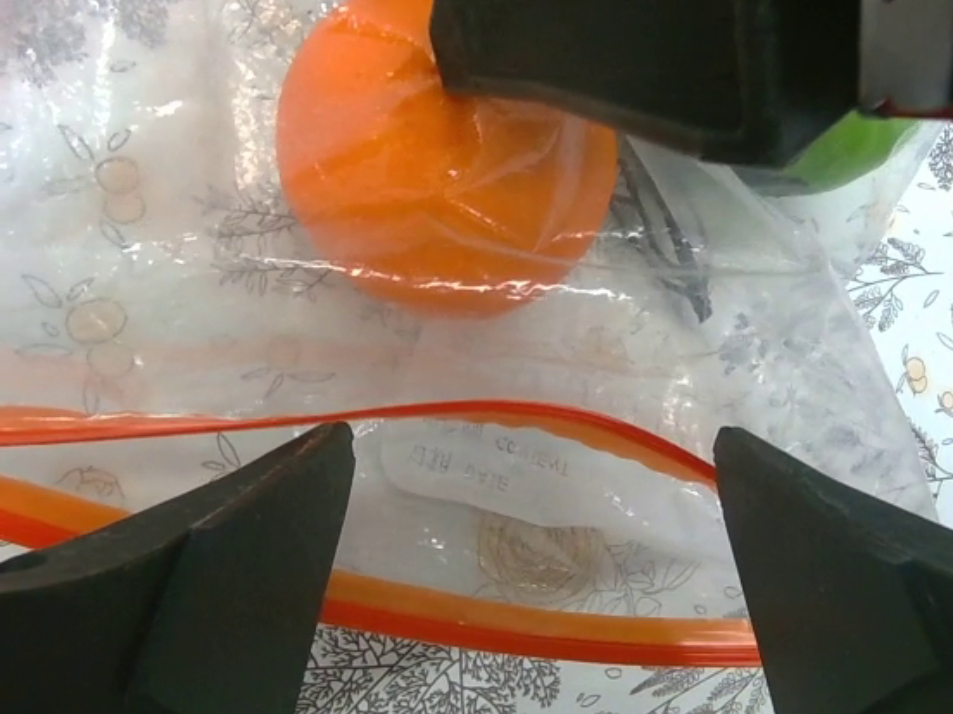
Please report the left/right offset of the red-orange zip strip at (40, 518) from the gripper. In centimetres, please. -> left: 10.7
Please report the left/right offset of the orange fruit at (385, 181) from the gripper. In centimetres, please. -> left: 3.1
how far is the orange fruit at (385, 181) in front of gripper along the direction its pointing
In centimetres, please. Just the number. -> 3.7
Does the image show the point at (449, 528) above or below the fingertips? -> below
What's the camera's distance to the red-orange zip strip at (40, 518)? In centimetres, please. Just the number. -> 14.5
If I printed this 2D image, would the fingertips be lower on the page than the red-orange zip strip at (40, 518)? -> no
